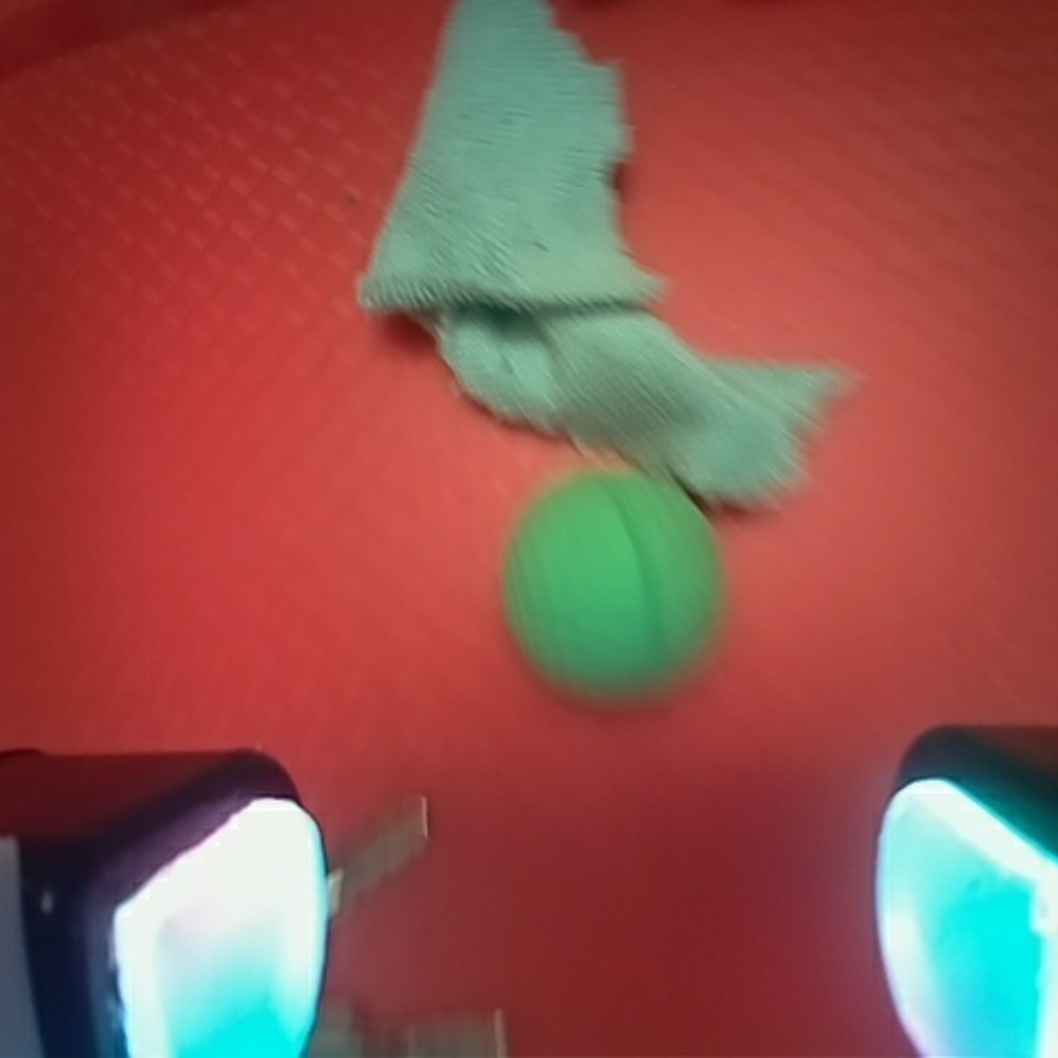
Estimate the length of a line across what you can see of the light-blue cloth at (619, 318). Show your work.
Real span ≈ 12.4 cm
Edge pixels: (422, 121), (787, 486)
Apparent span = sqrt((787 - 422)^2 + (486 - 121)^2) = 516 px
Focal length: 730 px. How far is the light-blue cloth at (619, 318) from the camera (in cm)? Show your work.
Distance from the camera = focal length * real span / apparent span = 730 * 12.4 / 516 = 17.5 cm
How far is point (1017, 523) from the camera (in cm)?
16.1
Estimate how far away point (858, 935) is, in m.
0.157
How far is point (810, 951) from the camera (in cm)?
15.8
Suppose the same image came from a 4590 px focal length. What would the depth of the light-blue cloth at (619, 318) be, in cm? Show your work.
Distance from the camera = focal length * real span / apparent span = 4590 * 12.4 / 516 = 110.3 cm
